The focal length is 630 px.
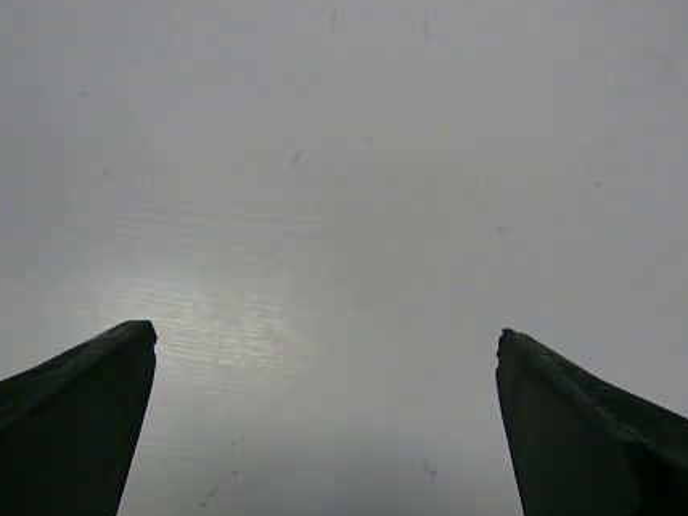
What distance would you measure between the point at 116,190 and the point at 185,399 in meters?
0.135

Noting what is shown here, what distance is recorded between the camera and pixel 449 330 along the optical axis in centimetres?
39.6

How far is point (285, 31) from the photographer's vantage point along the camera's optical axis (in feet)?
1.405

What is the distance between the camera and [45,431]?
0.097 m

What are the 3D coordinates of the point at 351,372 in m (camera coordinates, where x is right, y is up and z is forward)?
(0.004, -0.069, 0.383)

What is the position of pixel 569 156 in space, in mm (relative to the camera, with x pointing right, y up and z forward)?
(155, 69, 432)

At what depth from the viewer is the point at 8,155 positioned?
0.388m

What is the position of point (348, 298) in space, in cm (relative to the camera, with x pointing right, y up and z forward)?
(0.3, -2.5, 39.3)

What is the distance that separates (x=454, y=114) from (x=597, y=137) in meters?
0.103

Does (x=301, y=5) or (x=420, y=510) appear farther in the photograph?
(x=301, y=5)

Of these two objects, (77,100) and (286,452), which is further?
(77,100)

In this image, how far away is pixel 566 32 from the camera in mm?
454

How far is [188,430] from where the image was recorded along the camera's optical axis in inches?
14.37

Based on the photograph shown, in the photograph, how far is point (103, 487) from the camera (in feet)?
0.393

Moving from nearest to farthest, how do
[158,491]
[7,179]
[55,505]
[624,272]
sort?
[55,505], [158,491], [7,179], [624,272]

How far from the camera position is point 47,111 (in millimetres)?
397

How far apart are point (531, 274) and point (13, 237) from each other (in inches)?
12.70

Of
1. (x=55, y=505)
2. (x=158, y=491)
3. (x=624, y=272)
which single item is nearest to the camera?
(x=55, y=505)

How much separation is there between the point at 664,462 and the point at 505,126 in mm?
385

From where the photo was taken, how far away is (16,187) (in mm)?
385

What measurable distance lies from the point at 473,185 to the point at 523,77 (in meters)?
0.090

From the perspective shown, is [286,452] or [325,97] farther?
[325,97]

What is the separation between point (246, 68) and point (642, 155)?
278 mm
